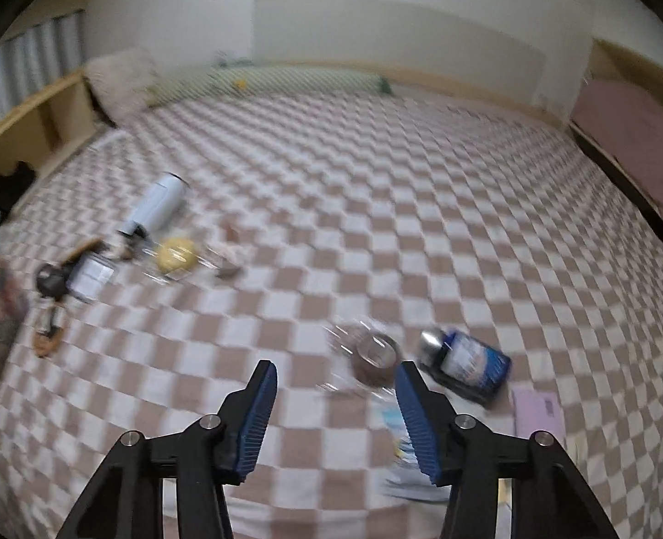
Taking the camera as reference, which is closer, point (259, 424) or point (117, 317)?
point (259, 424)

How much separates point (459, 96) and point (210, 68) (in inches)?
36.96

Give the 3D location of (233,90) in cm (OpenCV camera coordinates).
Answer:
(-34.3, -63.7, 81.0)

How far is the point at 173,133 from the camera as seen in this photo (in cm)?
64.5

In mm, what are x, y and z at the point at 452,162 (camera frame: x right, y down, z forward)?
(243, -224, 515)

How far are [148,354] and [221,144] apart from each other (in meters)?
0.493

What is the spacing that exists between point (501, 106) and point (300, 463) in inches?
51.14

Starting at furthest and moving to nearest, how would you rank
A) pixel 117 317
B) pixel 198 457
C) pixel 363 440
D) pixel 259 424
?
pixel 117 317, pixel 363 440, pixel 259 424, pixel 198 457

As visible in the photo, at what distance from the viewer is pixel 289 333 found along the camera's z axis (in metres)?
0.276

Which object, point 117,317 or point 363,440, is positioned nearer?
point 363,440

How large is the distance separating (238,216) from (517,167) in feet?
2.063

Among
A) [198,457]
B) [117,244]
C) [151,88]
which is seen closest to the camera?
[198,457]

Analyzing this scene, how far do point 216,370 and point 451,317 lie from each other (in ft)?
0.825

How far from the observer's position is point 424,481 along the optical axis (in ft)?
0.575

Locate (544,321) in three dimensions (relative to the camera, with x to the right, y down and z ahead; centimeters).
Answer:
(27.2, 6.0, 28.2)

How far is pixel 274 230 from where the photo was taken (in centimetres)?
37.5

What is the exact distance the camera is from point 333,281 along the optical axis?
1.048ft

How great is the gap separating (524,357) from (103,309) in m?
0.533

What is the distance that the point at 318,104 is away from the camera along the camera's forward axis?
0.714 metres

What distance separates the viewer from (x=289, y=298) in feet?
0.996

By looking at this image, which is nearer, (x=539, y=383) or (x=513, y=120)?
(x=539, y=383)

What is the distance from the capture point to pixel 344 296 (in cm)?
30.7

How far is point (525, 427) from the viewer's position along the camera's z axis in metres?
0.200
